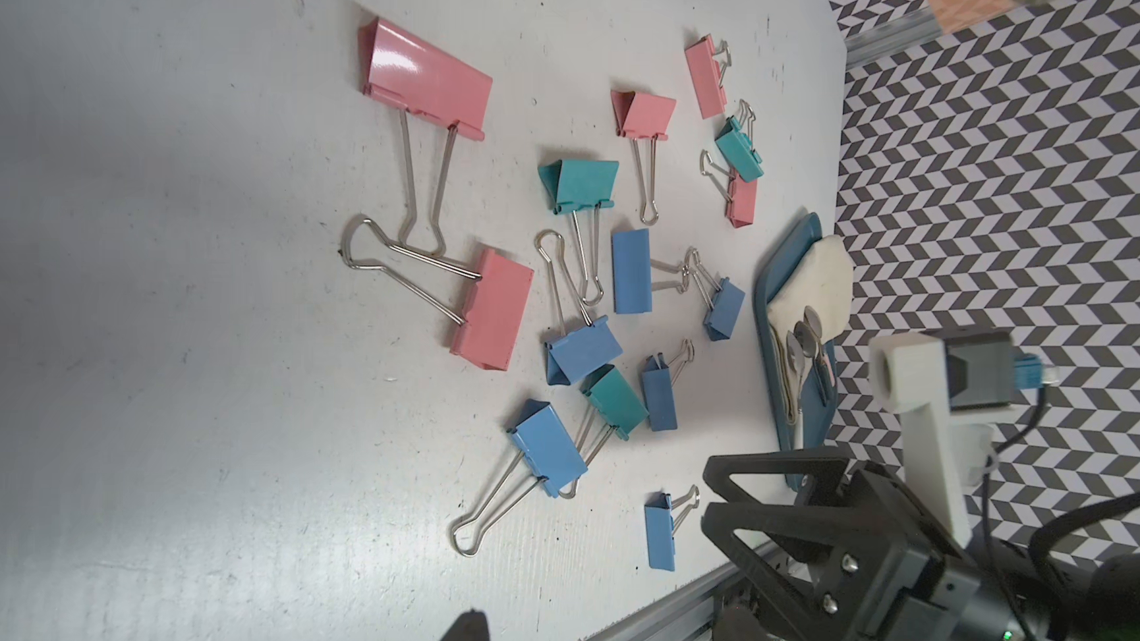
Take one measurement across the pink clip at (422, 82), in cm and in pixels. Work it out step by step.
Actual size ≈ 2.8 cm
Edges: (408, 111), (439, 49)
Apparent size = √((439 - 408)² + (111 - 49)²) = 69 px
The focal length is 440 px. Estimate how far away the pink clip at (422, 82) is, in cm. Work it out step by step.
Depth = focal length × actual size / apparent size = 440 × 2.8 / 69 = 17.9 cm
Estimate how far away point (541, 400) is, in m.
0.26
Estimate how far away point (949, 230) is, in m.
0.67
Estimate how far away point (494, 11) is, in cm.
22.4
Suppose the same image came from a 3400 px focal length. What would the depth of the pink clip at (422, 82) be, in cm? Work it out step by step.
Depth = focal length × actual size / apparent size = 3400 × 2.8 / 69 = 138.0 cm
